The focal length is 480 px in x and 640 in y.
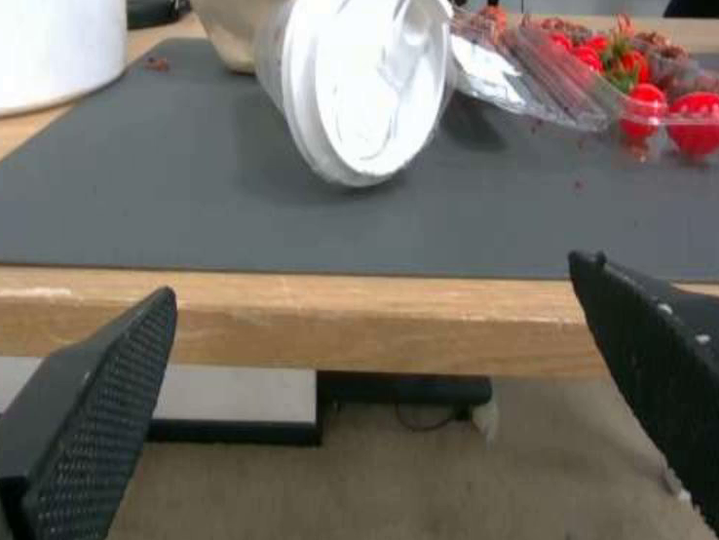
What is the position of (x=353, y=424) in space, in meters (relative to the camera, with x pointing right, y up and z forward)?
(-0.018, -0.296, 1.227)

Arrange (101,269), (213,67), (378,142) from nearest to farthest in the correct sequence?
(101,269)
(378,142)
(213,67)

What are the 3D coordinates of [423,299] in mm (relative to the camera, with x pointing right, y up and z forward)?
(24, -8, 183)

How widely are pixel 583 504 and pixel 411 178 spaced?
1.07 metres

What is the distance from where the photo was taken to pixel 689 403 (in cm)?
8.4

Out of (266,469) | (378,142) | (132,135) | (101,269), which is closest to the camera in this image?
(101,269)

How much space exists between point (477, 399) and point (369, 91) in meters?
1.09

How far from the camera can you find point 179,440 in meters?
1.16

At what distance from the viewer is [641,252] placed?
21.2cm

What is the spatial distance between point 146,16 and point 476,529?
38.17 inches

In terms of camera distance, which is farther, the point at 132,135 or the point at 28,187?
the point at 132,135

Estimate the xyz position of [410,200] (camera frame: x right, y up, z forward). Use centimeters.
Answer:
(2.6, 2.7, 24.3)

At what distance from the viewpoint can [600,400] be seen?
1.35 meters

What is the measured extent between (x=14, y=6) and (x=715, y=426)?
1.246 feet

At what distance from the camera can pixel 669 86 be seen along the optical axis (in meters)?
0.36

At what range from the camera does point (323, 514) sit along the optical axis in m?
1.05

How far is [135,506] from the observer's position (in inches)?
40.55

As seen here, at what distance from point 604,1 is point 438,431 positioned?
7.674 ft

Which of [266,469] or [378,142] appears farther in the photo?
[266,469]

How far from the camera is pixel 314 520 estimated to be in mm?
1040

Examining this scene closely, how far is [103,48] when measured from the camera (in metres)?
0.35

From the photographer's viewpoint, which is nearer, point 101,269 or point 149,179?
point 101,269

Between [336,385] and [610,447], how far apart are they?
2.290 feet
